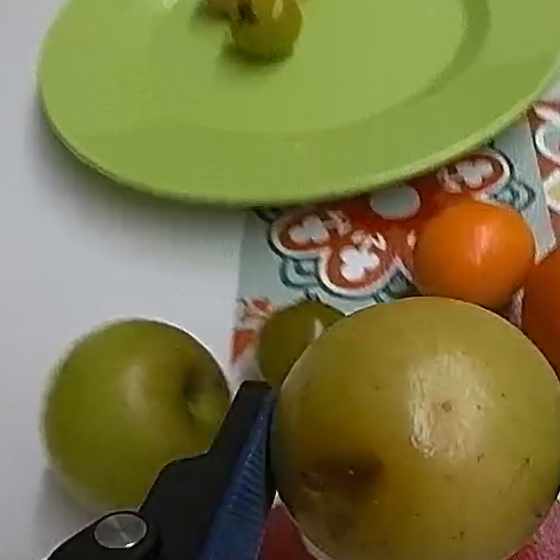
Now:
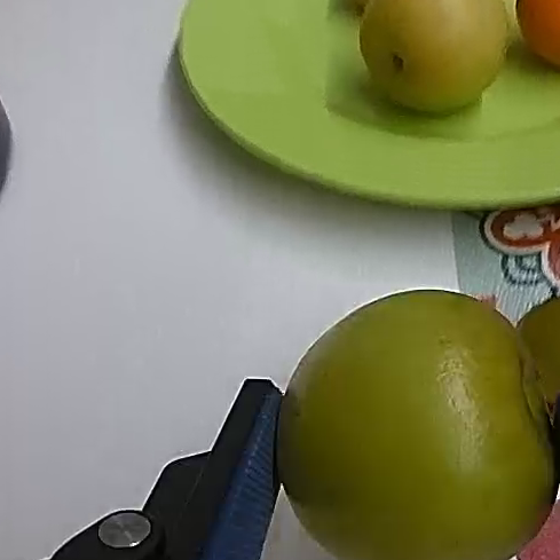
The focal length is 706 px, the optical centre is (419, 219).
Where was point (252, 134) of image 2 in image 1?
[76, 145]
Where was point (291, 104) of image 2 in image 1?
[127, 114]
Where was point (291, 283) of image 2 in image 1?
[100, 281]
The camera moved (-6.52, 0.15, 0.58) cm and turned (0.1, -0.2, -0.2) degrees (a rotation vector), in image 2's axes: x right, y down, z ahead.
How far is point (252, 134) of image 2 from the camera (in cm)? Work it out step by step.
Same point in image 1: (76, 145)
Lens distortion: too large to triangulate
Depth by eye ≈ 21.9 cm
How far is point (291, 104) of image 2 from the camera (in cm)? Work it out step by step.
Same point in image 1: (127, 114)
Lens distortion: too large to triangulate
Depth by eye ≈ 23.7 cm
